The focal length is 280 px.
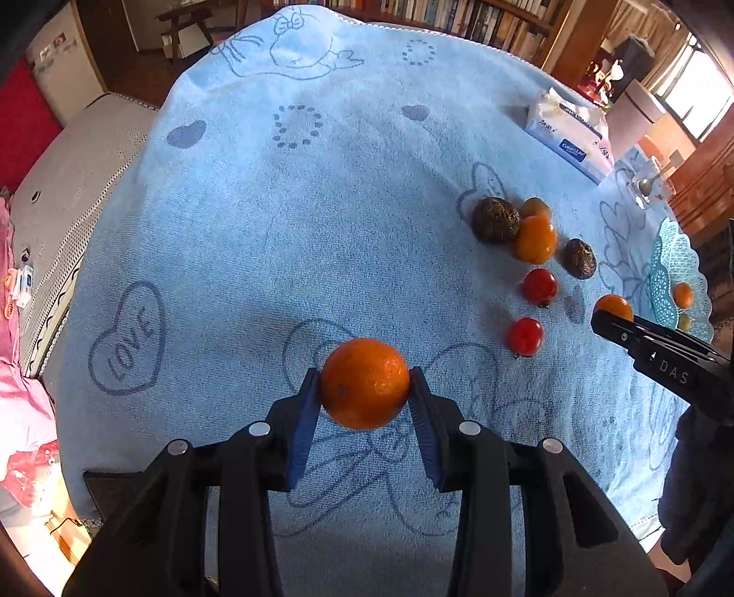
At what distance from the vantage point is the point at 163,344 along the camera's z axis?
146 millimetres

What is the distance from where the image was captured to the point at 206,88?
0.183 metres

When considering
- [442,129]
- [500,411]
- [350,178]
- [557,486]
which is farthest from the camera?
[442,129]

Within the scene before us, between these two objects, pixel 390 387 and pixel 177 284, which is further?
pixel 177 284

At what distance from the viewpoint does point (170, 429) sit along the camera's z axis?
0.446 ft

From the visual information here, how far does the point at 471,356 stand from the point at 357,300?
0.088 meters

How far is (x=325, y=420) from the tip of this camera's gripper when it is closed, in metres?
0.055

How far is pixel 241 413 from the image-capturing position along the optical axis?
156 mm

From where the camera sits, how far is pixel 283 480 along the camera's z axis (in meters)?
0.061

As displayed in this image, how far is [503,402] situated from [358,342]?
13.4 centimetres

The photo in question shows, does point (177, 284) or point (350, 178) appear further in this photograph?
point (350, 178)

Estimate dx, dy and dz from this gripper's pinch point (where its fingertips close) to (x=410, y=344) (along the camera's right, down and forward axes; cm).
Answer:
(3.0, -0.8, 5.3)

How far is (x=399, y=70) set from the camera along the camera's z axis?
272mm

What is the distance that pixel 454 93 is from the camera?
0.266 metres

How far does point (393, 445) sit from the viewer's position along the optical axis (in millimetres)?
161

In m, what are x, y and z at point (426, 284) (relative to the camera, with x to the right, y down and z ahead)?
(0.044, -0.013, 0.197)

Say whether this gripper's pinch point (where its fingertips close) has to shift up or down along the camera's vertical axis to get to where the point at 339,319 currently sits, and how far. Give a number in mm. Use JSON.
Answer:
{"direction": "up", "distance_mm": 24}

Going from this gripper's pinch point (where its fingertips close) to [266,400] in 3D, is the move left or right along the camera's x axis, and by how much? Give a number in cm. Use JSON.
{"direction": "left", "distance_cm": 6.1}

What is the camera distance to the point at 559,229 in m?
0.226

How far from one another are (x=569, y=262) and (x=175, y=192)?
331 millimetres

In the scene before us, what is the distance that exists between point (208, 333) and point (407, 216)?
0.547ft

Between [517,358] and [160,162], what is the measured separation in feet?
1.030

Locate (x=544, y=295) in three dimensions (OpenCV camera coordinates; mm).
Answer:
(137, -6, 184)

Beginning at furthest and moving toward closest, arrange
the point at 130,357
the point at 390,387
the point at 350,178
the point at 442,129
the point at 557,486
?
the point at 442,129 > the point at 350,178 > the point at 130,357 > the point at 390,387 > the point at 557,486

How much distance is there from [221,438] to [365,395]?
4.49 inches

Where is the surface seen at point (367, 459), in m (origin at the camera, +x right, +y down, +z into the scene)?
(0.002, 0.098, 0.158)
